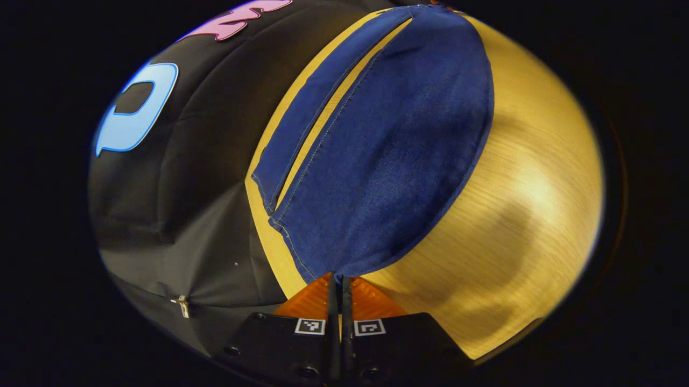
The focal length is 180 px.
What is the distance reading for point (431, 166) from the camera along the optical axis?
0.103m

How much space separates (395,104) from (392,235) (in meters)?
0.125

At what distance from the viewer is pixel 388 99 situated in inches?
5.21

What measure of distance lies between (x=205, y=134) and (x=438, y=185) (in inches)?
22.86

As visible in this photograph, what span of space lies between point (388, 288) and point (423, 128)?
5.44 inches

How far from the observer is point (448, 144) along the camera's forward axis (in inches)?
3.68

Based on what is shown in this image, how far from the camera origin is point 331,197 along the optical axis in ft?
0.569

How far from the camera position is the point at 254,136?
0.500 m

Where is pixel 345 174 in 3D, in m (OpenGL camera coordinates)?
(0.001, 0.023, -0.163)

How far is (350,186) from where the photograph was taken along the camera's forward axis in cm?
15.6

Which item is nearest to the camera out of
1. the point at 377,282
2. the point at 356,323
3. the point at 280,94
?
the point at 356,323

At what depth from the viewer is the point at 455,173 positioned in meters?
0.091

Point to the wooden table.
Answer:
(528, 178)

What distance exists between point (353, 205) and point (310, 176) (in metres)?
0.081

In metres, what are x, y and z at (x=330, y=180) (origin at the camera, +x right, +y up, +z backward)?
(-0.013, 0.019, -0.177)

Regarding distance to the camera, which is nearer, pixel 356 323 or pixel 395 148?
pixel 356 323

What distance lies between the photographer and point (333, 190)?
0.173m
